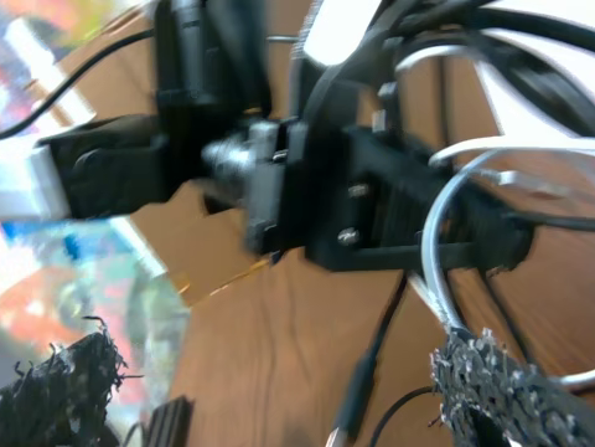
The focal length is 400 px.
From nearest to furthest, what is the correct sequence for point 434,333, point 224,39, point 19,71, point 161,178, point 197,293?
1. point 224,39
2. point 161,178
3. point 434,333
4. point 19,71
5. point 197,293

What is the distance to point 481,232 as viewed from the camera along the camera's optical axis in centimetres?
15.3

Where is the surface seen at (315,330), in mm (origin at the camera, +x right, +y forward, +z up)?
(27, 631, -166)

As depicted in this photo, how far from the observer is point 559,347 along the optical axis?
0.413m

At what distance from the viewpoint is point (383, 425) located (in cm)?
43.1

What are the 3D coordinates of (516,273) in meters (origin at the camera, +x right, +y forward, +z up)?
(0.274, 0.528, -0.063)

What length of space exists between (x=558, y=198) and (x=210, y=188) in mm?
572

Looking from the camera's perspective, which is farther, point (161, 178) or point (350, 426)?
point (350, 426)

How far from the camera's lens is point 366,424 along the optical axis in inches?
17.44

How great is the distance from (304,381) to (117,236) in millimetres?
589

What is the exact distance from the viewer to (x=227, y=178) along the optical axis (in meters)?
0.230

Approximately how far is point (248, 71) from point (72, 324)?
0.984 m

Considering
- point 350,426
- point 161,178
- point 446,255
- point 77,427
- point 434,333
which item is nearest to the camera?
point 77,427

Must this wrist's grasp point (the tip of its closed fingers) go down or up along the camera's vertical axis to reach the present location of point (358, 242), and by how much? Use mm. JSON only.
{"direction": "up", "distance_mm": 26}

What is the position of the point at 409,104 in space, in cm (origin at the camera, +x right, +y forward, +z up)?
(23.3, 86.1, 24.8)

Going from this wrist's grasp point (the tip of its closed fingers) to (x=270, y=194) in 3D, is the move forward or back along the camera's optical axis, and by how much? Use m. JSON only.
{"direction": "forward", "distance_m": 0.079}

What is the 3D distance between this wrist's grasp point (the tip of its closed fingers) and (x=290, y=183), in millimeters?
94

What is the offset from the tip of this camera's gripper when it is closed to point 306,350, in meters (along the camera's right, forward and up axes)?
(0.021, 0.507, -0.154)

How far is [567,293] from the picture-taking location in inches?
18.27

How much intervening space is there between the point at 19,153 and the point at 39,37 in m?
0.702

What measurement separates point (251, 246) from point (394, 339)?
1.320 feet

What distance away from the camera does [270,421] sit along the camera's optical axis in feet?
1.685

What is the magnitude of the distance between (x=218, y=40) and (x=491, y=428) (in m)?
0.213

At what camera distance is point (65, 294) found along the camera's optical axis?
3.097ft

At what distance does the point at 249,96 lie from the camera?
23.3 centimetres

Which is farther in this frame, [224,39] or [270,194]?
[224,39]

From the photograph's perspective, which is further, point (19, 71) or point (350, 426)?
point (19, 71)
